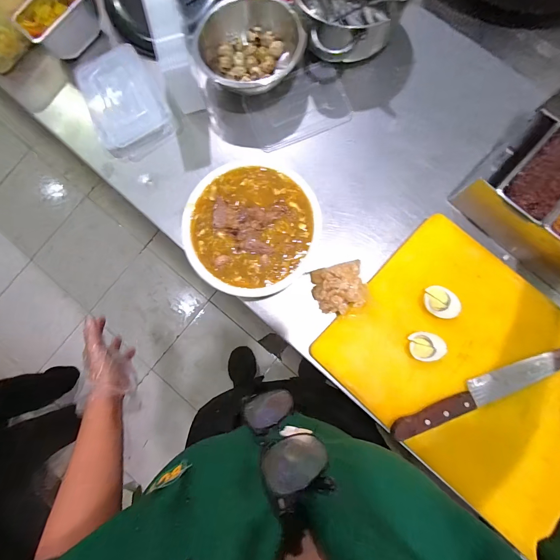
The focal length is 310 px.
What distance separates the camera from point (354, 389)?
46.3cm

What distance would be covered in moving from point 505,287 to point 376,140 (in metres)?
0.313

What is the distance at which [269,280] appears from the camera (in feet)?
1.449

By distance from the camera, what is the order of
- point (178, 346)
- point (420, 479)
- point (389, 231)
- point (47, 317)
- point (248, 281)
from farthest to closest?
point (47, 317)
point (178, 346)
point (389, 231)
point (248, 281)
point (420, 479)

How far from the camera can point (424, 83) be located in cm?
55.4

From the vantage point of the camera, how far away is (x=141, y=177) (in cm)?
54.1

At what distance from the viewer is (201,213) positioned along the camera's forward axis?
456mm

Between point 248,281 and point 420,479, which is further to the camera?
point 248,281

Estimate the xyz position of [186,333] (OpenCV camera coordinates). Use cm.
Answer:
(-44.5, 25.6, 141.3)

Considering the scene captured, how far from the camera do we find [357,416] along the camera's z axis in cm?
52.2

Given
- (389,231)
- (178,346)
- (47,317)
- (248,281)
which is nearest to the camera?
(248,281)

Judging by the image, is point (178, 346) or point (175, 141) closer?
point (175, 141)

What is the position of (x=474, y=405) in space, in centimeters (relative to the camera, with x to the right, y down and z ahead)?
(27.3, 17.8, 44.5)

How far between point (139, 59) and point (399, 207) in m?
0.536

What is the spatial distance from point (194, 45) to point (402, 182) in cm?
41.5

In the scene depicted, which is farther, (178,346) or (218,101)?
(178,346)

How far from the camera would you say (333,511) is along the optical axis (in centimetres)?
19.0

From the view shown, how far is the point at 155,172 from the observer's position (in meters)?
0.545

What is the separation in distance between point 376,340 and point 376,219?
20.6cm

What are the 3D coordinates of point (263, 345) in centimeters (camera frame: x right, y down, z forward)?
(-8.3, 30.2, 139.0)

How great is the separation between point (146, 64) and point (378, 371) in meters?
0.665

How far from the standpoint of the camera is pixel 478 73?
0.557m

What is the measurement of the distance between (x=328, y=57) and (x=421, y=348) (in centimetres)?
48.2
